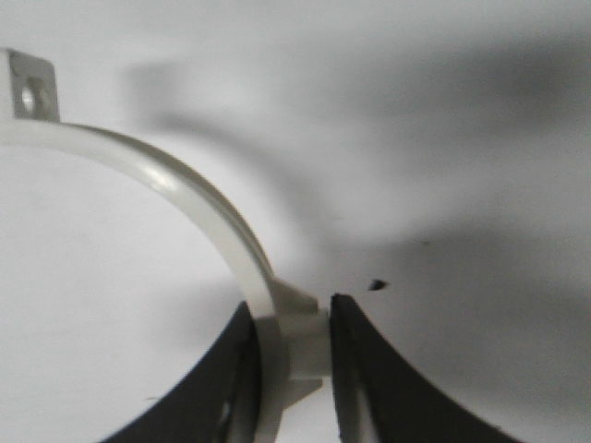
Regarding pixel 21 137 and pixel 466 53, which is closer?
pixel 21 137

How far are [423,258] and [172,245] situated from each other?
0.088 meters

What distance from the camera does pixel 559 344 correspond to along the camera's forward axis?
0.515 feet

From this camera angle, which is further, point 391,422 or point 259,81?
point 259,81

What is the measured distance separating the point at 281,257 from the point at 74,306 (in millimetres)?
80

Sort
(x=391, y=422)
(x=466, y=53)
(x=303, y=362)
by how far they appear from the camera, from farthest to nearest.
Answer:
(x=466, y=53) → (x=303, y=362) → (x=391, y=422)

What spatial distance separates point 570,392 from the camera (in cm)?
16.0

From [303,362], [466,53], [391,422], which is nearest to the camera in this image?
[391,422]

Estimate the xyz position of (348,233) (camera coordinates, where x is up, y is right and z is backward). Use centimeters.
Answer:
(-0.8, 1.9, -15.6)

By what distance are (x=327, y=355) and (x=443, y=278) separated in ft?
0.276

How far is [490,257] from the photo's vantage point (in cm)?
15.4

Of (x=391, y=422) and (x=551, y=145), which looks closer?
(x=391, y=422)

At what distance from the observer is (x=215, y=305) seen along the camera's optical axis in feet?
0.543

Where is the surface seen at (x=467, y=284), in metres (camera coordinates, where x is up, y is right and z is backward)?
(-0.025, 0.060, -0.156)

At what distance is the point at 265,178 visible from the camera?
0.508ft

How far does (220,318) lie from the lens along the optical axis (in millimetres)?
166

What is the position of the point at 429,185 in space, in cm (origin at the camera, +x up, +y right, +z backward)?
(0.9, 4.5, -15.1)

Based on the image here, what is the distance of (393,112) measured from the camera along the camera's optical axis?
0.148 meters

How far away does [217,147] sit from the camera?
0.154 meters

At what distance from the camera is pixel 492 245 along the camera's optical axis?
0.502ft

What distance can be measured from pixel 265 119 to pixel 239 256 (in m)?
0.063

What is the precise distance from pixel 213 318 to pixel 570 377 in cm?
12.7

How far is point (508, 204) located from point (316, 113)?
0.070 metres
